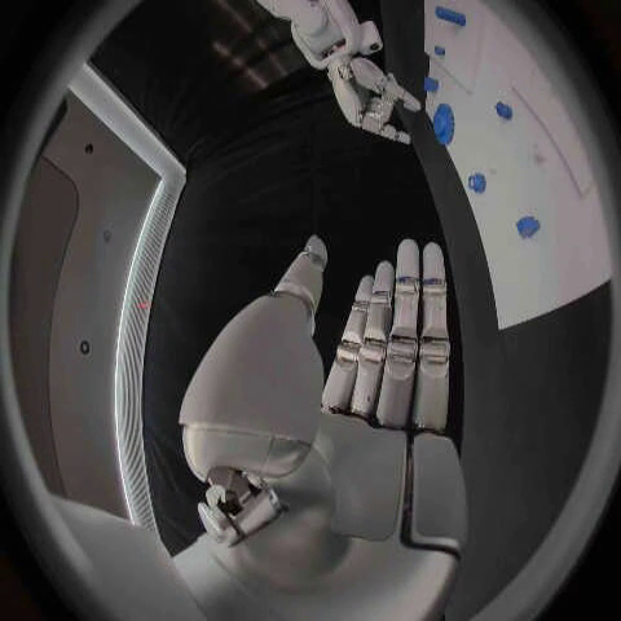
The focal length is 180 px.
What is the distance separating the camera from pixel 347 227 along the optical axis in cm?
71.6

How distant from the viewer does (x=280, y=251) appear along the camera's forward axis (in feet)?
2.576

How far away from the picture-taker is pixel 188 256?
3.128 ft

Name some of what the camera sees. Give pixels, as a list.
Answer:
- board (544, 220)
- gear (444, 124)

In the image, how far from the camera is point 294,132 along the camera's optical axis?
1.017 m

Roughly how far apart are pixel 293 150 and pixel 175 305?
1087 millimetres

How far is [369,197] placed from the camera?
722 mm

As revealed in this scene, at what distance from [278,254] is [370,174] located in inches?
22.45

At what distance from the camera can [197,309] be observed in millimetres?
826

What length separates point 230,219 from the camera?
3.054 feet

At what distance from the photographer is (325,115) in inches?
39.14

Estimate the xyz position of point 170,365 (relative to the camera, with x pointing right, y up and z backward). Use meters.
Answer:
(-0.829, -0.250, -0.789)

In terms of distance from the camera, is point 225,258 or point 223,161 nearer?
point 225,258

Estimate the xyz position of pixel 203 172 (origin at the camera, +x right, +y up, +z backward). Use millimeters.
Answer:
(-989, 995, -1199)

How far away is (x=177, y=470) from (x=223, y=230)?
3.621ft

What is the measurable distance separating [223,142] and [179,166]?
1.577 feet

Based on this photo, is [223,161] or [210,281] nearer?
[210,281]
